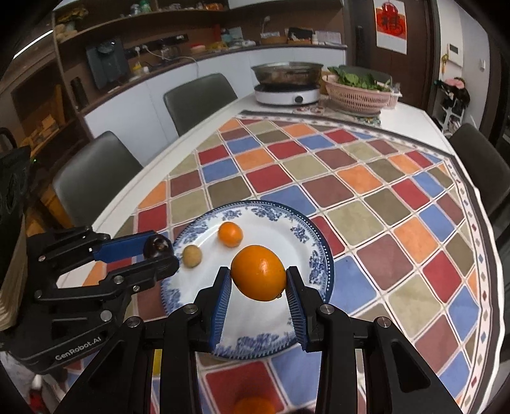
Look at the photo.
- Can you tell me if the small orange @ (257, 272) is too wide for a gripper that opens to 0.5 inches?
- yes
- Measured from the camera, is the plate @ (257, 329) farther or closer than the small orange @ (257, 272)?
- farther
